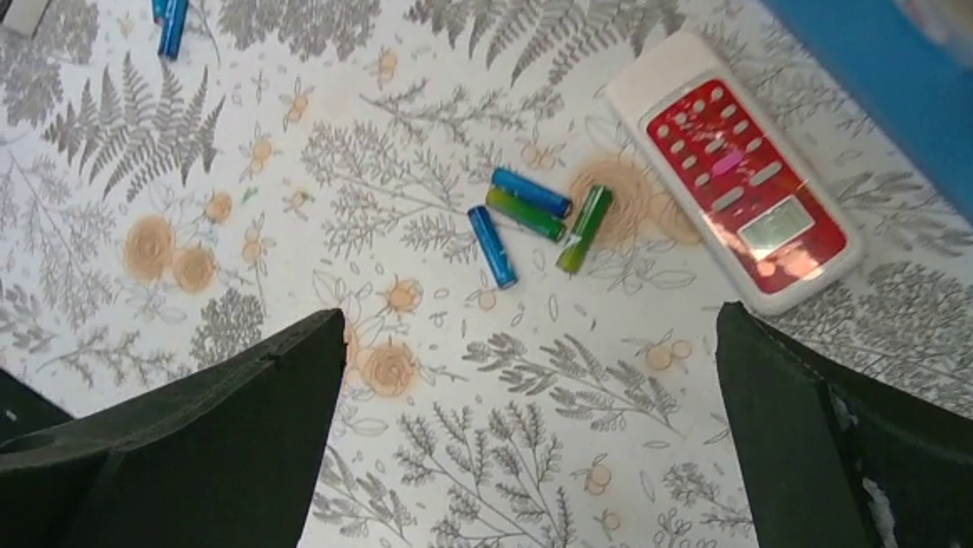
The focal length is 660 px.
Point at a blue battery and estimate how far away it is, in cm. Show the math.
Pixel: (538, 196)
Endpoints: (493, 176), (569, 211)
Span in pixels = sqrt((569 - 493)^2 + (211 - 176)^2) = 84 px
Actual span: about 4.3 cm
Distance = focal length * actual span / span in pixels = 660 * 4.3 / 84 = 33.8 cm
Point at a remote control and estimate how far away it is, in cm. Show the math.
Pixel: (767, 222)
Endpoints: (652, 50), (817, 290)
Span in pixels = sqrt((817 - 652)^2 + (290 - 50)^2) = 291 px
Actual span: about 13.3 cm
Distance = focal length * actual span / span in pixels = 660 * 13.3 / 291 = 30.2 cm
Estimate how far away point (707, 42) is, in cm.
31.5
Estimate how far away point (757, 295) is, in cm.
27.7
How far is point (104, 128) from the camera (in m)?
0.435
